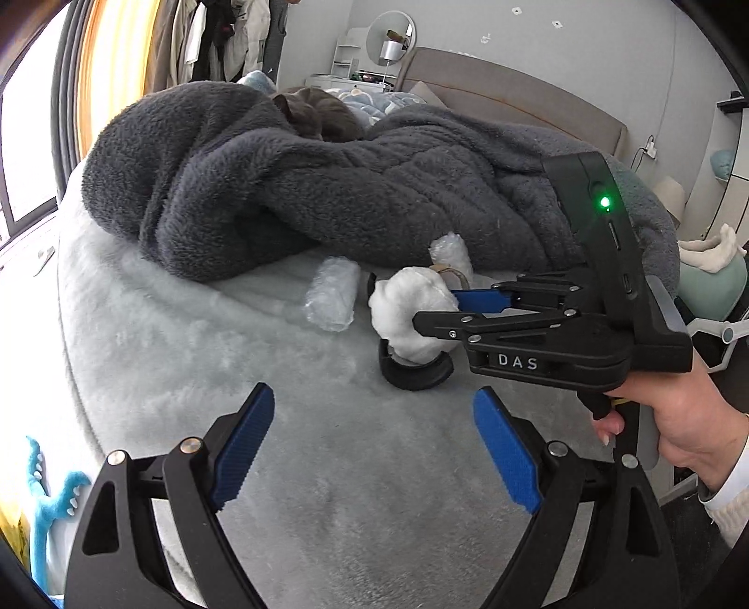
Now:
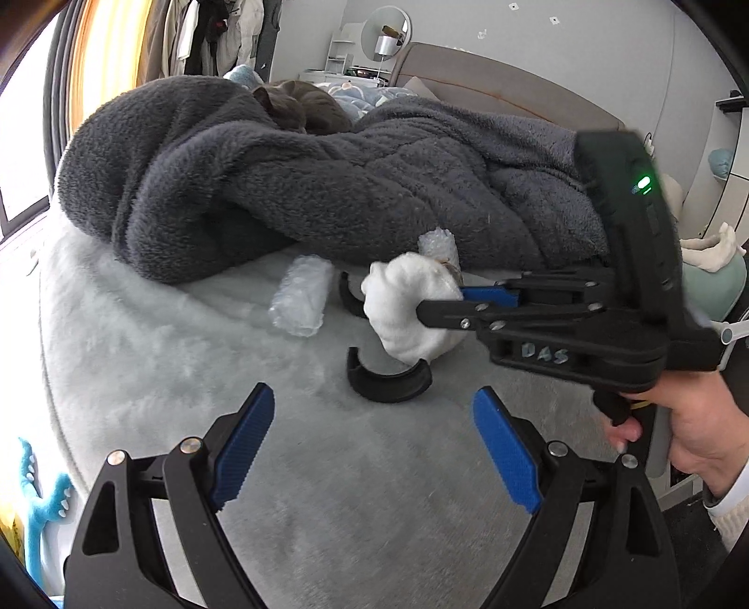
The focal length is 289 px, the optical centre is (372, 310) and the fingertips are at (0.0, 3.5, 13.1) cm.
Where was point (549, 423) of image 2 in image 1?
[557, 412]
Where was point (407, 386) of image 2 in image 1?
[431, 375]
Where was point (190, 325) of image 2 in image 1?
[224, 320]
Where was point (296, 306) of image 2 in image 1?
[330, 303]
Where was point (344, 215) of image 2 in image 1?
[369, 219]
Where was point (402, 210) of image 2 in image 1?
[419, 215]
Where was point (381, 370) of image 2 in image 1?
[406, 361]
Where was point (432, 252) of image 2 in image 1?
[437, 257]
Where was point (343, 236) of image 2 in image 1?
[367, 239]
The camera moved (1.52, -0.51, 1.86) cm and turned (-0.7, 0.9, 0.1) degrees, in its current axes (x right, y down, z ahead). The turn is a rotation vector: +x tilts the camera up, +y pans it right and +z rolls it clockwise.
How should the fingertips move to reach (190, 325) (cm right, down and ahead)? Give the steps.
Match in image 1: (224, 320)
Lens distortion: too large to triangulate
Depth by eye ≈ 16.7 cm
Right of the camera ≈ -12.3 cm
Down from the camera ≈ 1.0 cm
Offset = (right, down, depth) − fingertips = (-12.3, 1.0, 16.7) − (0.0, 3.5, 13.1) = (-12.3, -2.5, 3.6) cm
If I closed now, would that point be between the fingertips? no
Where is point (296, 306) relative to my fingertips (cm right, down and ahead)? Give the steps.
Match in image 1: (330, 303)
Lens distortion: too large to triangulate
Depth by eye ≈ 17.3 cm
Right of the camera = (x − centre x) × depth / focal length = (296 − 372) × 17.3 / 289 = -4.5 cm
Down from the camera = (y − centre y) × depth / focal length = (306 − 310) × 17.3 / 289 = -0.2 cm
Offset = (right, down, depth) − fingertips = (-4.5, -0.2, 17.3) − (0.0, 3.5, 13.1) = (-4.5, -3.7, 4.2) cm
If I closed now, would that point be between the fingertips? no
